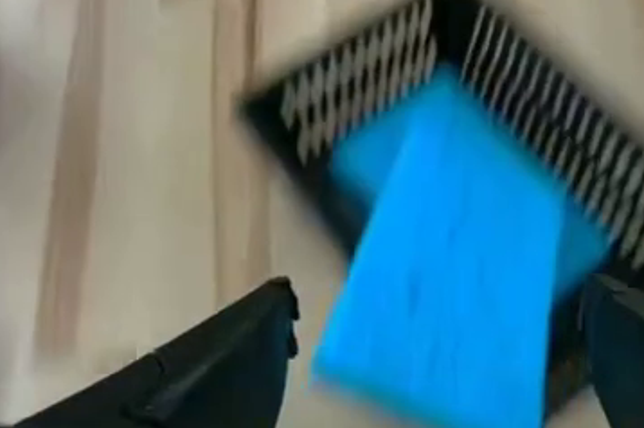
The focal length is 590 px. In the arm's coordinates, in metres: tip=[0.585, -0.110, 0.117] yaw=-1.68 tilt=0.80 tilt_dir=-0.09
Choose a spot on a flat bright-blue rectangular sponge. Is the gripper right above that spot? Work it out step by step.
Flat bright-blue rectangular sponge: at (448, 276)
Where the gripper would land: (432, 352)
Error right in the picture ≈ 0.006 m
Error up in the picture ≈ 0.024 m
Picture right, in the arm's axes = (cos(yaw), sin(yaw)) = (cos(-1.68), sin(-1.68)) = (-0.109, -0.994)
Picture up, in the arm's axes = (-sin(yaw), cos(yaw)) = (0.994, -0.109)
Move = error right · picture right + error up · picture up = 0.006 · (-0.109, -0.994) + 0.024 · (0.994, -0.109) = (0.023, -0.009) m
Target = tip + move = (0.585, -0.110) + (0.023, -0.009) = (0.608, -0.119) m
Distance to move = √(0.023² + (-0.009)²) = 0.025 m
Lined up (within 0.02 m)? 0.025 ≥ 0.02, so no
